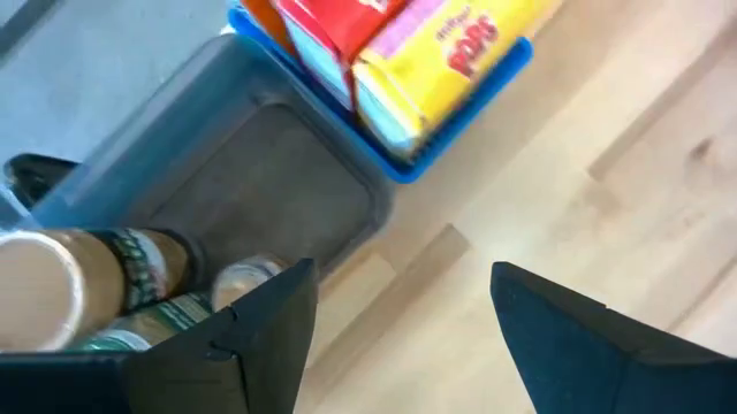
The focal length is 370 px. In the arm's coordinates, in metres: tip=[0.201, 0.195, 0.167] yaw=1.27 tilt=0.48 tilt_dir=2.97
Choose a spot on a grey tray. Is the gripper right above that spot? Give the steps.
Grey tray: at (249, 173)
Where the gripper would land: (401, 265)
Offset right in the image ≈ -0.111 m
Offset up in the image ≈ 0.067 m
Image right, in the arm's axes = (cos(yaw), sin(yaw)) = (cos(1.27), sin(1.27)) = (0.296, 0.955)
Image up, in the arm's axes = (-sin(yaw), cos(yaw)) = (-0.955, 0.296)
Move = offset right × image right + offset up × image up = -0.111 × (0.296, 0.955) + 0.067 × (-0.955, 0.296) = (-0.097, -0.086) m
Target = tip + move = (0.201, 0.195) + (-0.097, -0.086) = (0.104, 0.109) m
Length of the move = √((-0.097)² + (-0.086)²) = 0.130 m
Lined up (within 0.02 m)? 0.130 ≥ 0.02, so no
